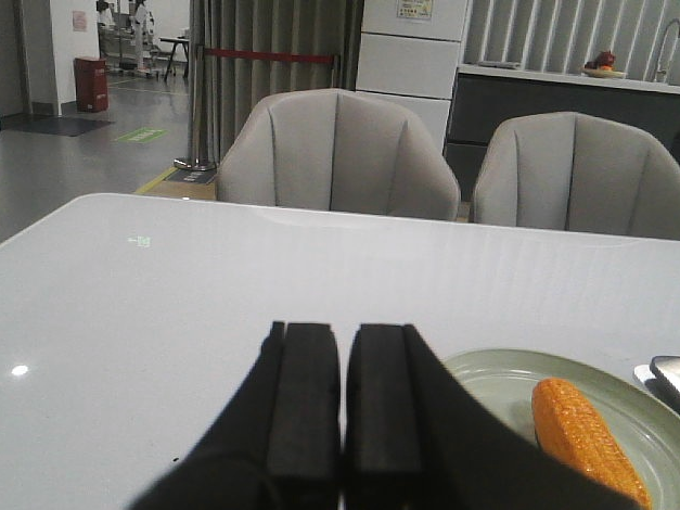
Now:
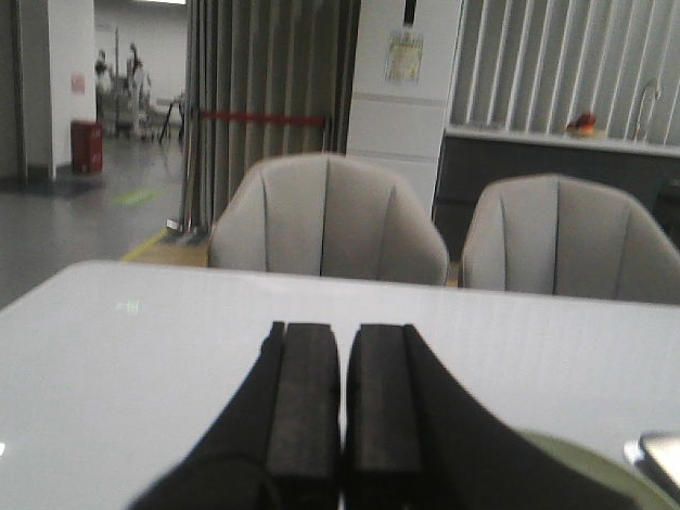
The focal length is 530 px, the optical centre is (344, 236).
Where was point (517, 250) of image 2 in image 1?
[530, 187]
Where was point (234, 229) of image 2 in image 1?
[242, 164]
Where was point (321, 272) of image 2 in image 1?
[330, 207]
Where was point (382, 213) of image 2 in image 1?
[393, 148]
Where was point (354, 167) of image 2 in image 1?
[364, 103]
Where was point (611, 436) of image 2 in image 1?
[620, 360]
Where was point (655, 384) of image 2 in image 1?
[665, 316]
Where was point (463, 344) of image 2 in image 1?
[473, 276]
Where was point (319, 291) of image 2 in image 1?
[328, 224]
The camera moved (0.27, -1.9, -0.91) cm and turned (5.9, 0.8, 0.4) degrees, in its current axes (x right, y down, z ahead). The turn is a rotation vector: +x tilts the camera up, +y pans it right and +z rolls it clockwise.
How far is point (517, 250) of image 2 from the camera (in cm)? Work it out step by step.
Same point in image 1: (530, 187)
Lens distortion: small
With the camera's turn undone = (530, 187) rotated by (-5.9, -0.8, -0.4) degrees = (521, 241)
Parallax in y = 241 - 250 = -9 px, too small to triangulate
Estimated depth ≈ 120.3 cm
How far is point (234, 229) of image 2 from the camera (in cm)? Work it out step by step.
Same point in image 1: (242, 164)
Lens distortion: small
With the camera's turn undone = (242, 164) rotated by (-5.9, -0.8, -0.4) degrees = (235, 220)
Parallax in y = 220 - 229 = -9 px, too small to triangulate
Estimated depth ≈ 108.3 cm
